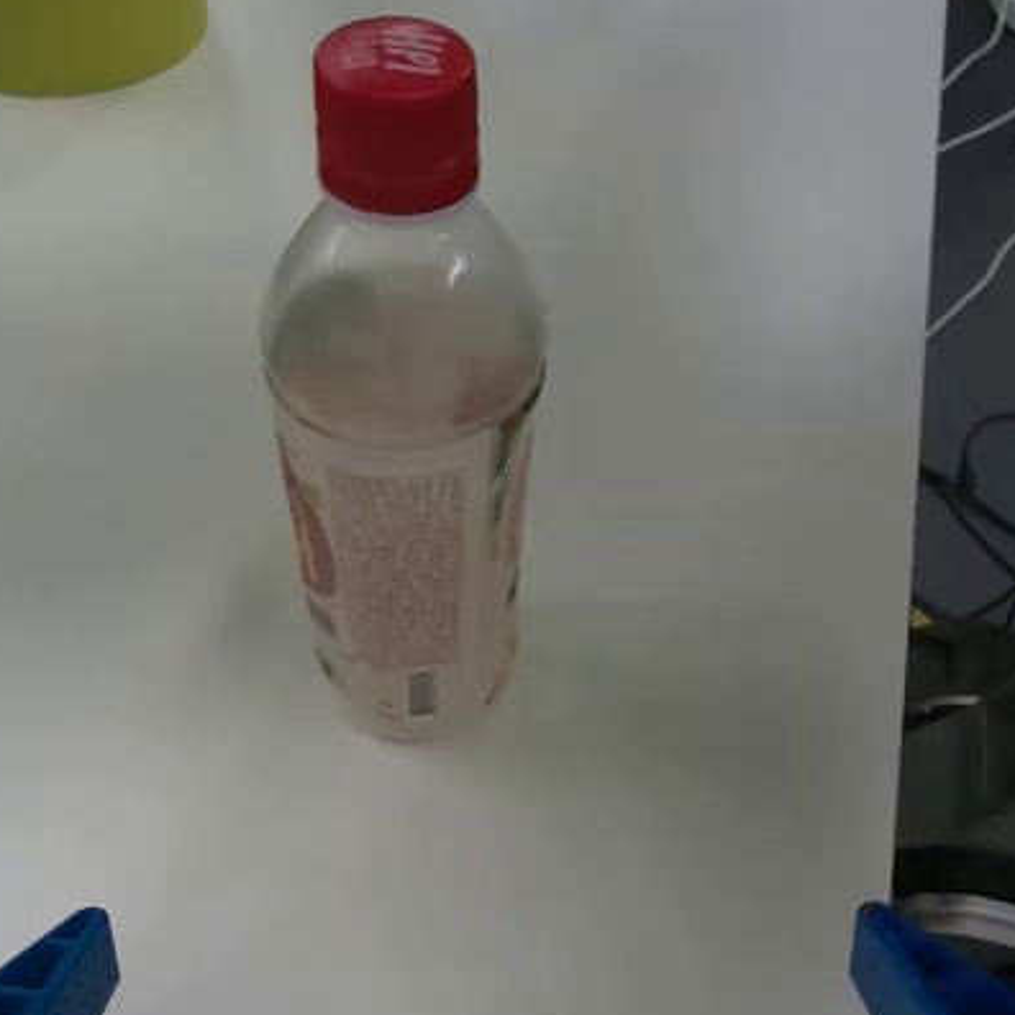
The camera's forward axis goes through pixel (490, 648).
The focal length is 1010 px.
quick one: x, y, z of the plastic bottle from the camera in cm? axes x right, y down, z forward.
(-1.8, -6.0, 21.2)
